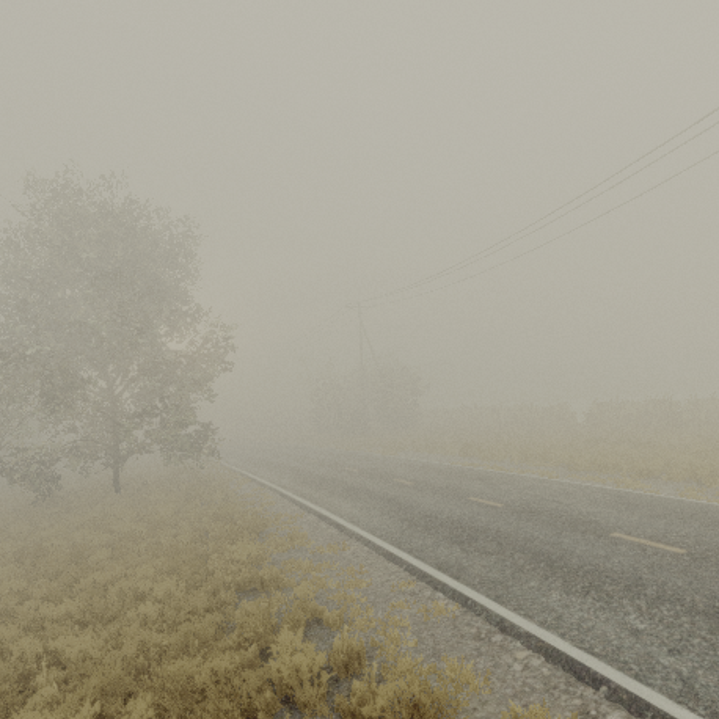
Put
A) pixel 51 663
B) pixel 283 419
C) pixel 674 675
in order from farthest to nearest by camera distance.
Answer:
pixel 283 419
pixel 51 663
pixel 674 675

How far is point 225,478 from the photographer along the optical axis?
87.8 feet

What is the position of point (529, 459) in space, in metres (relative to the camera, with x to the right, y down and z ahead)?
(7.19, 4.33, 20.78)

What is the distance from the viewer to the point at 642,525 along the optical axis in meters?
10.0

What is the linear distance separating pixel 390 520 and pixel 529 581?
5.46m

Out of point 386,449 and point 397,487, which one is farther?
point 386,449

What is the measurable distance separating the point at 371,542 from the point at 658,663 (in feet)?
22.9

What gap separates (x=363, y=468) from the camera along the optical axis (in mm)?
22645

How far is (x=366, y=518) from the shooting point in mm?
13580

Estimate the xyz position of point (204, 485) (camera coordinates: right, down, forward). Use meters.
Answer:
(-7.29, 6.12, 23.40)

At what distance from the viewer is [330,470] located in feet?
76.8

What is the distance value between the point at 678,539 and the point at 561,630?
13.5 ft

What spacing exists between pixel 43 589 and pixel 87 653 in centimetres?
394

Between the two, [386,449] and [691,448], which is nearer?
[691,448]

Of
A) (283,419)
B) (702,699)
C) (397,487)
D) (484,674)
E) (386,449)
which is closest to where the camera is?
(702,699)

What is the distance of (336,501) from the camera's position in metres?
16.3

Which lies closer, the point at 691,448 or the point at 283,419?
the point at 691,448

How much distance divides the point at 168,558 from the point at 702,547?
11.2 meters

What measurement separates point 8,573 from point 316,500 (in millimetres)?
8745

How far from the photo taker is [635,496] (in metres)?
12.6

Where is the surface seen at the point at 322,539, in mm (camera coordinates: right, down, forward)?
(-958, 4762, 12752)

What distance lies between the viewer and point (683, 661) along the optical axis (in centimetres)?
532
